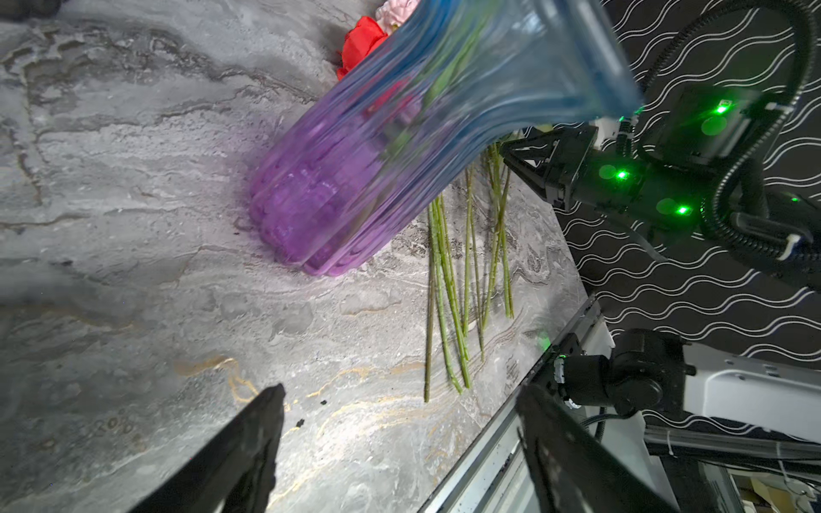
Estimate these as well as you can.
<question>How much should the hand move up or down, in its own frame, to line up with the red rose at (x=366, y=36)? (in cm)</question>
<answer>Up: 13.4 centimetres.</answer>
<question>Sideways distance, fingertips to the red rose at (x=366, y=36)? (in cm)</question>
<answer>Left: 4.1 centimetres.</answer>
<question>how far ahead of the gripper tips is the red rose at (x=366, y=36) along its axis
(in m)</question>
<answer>0.303 metres.</answer>
